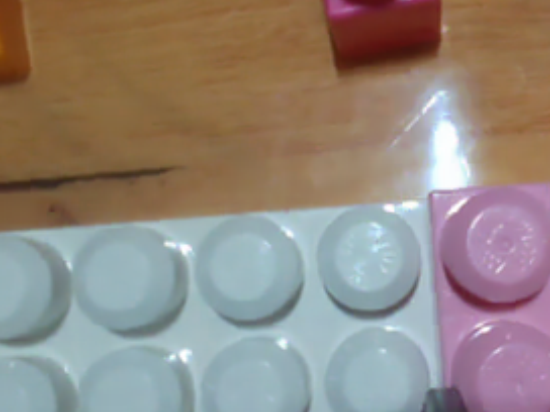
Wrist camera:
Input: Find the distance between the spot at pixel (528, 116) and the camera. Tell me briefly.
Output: About 10.5 inches from the camera.
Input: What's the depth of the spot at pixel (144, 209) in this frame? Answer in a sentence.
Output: I'd say 11.0 inches.
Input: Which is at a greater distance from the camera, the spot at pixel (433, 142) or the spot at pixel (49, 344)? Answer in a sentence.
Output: The spot at pixel (433, 142) is more distant.
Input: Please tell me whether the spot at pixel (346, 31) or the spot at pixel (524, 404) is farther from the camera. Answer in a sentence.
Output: The spot at pixel (346, 31) is the more distant one.
